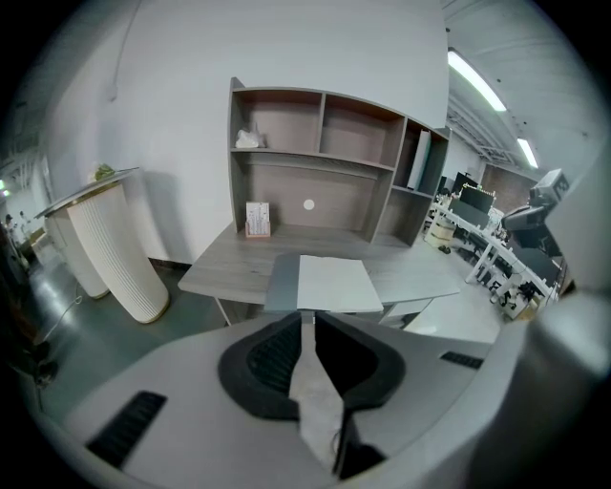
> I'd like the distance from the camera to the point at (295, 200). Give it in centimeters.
66.4 cm.
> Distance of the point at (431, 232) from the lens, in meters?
2.361 m.
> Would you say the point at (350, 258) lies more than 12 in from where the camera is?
Yes.
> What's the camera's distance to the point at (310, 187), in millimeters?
636 mm.
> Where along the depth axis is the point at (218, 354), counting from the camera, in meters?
0.049 m.
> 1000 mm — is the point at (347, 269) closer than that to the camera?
Yes.
